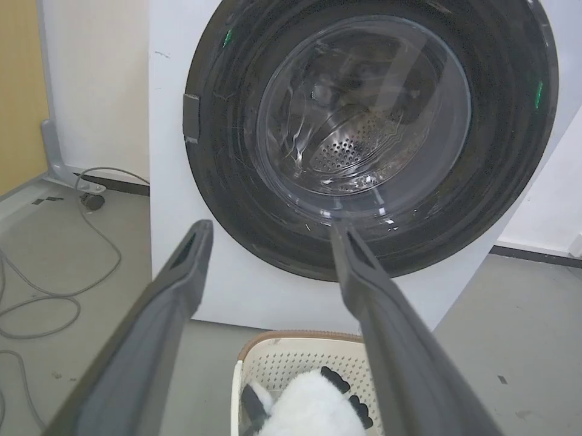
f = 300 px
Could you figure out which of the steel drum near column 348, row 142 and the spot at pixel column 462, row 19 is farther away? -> The steel drum near column 348, row 142 is the more distant one.
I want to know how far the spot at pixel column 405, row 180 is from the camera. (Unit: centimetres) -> 51.7 cm, roughly.
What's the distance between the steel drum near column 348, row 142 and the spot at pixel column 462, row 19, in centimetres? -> approx 21.8 cm
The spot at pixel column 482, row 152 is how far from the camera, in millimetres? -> Close to 427 mm.
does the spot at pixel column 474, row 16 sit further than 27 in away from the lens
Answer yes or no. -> no
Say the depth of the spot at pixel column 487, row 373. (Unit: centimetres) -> Approximately 72.5 cm.
